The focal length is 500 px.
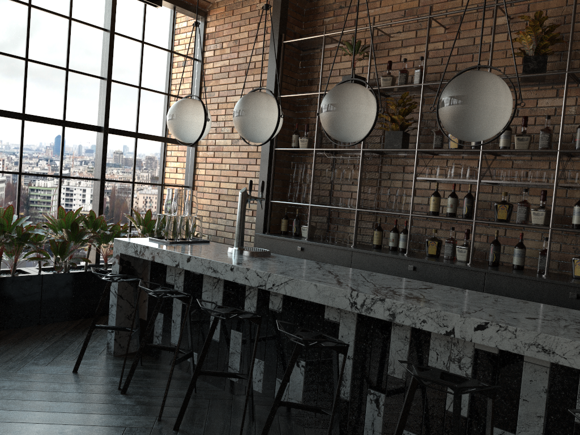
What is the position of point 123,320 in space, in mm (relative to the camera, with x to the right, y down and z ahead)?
(-1287, 796, 3888)

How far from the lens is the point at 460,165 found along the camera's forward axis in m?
4.26

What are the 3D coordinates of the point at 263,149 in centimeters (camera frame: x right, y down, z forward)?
(-30, -75, 552)

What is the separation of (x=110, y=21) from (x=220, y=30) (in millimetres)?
1316

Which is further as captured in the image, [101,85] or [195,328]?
[101,85]

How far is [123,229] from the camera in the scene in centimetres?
510

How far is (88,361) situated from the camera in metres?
3.71

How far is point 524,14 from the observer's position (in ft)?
13.7

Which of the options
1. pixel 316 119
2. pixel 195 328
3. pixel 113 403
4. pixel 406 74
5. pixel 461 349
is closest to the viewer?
pixel 461 349

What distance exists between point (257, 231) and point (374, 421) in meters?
3.17

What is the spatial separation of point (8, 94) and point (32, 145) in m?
0.50

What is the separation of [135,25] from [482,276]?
4441 millimetres

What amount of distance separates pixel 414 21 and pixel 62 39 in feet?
11.4

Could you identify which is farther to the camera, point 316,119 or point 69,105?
point 316,119

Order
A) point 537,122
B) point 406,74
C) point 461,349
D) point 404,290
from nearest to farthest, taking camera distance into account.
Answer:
point 461,349, point 404,290, point 537,122, point 406,74

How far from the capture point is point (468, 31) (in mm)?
4491

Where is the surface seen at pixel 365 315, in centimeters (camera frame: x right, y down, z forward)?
(40, 52, 265)

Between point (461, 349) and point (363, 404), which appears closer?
point (461, 349)

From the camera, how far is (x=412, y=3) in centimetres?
484

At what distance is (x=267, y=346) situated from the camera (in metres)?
3.10

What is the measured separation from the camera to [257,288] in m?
3.16

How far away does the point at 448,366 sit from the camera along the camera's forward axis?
236 cm

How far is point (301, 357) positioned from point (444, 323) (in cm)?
103
